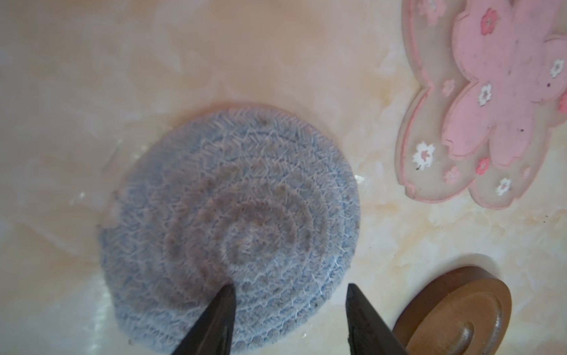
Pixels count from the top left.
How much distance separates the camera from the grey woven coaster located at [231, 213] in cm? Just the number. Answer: 8.9
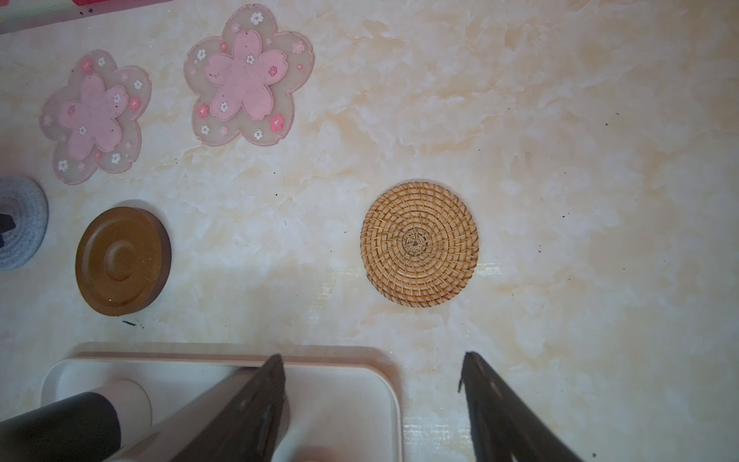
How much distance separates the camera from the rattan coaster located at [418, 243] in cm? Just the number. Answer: 23.8
